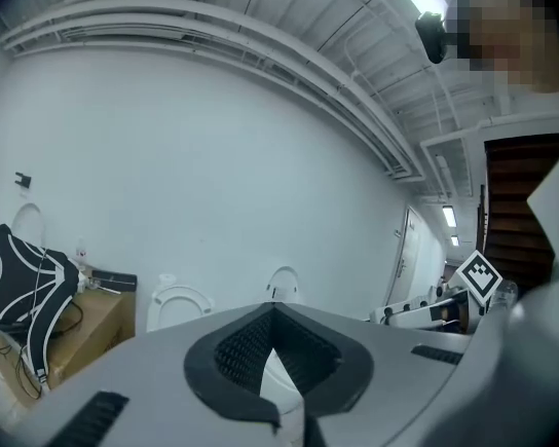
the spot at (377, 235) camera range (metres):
1.94
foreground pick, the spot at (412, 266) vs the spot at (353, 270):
spot at (353, 270)
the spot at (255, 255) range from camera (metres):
1.18
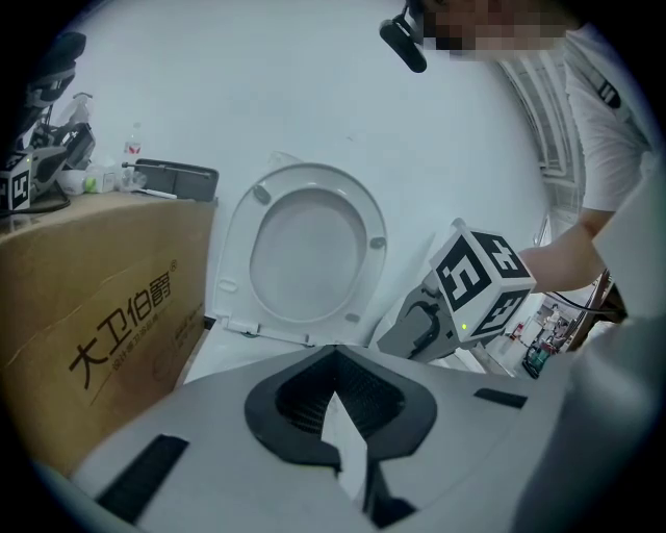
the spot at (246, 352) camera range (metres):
0.32
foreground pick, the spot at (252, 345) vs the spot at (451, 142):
spot at (252, 345)
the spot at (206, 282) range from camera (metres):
0.59
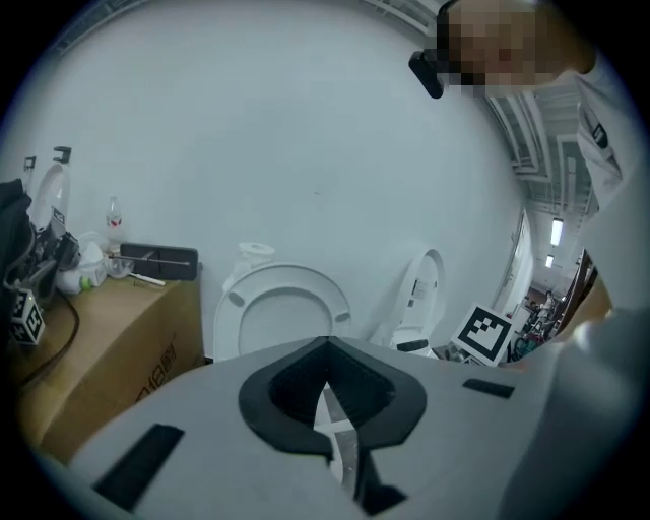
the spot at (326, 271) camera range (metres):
0.68
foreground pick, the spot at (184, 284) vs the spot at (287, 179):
spot at (184, 284)
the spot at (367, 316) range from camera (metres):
0.82
